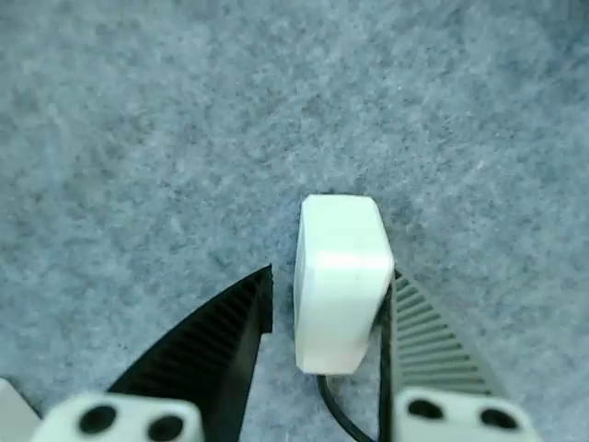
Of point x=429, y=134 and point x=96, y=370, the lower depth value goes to point x=429, y=134.
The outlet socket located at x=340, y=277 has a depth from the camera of 103 mm.
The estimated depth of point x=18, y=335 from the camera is 142 mm.
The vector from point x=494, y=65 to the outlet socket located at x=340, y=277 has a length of 67 mm.
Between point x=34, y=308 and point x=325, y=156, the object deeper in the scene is point x=34, y=308.
